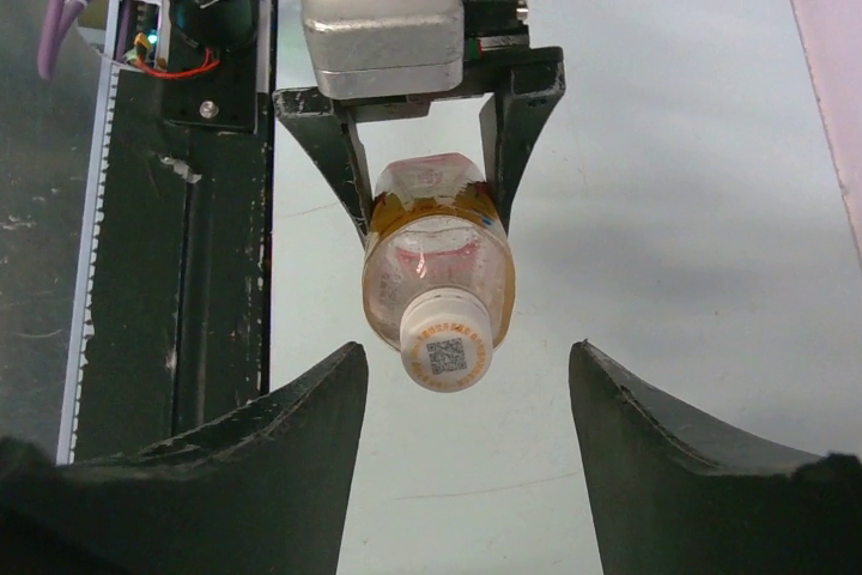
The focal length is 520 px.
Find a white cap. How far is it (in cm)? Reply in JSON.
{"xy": [444, 320], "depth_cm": 16.0}
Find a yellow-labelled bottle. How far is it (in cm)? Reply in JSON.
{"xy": [437, 274], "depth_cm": 18.3}
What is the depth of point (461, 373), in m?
0.17
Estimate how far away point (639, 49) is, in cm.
62.4
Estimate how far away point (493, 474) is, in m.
0.44
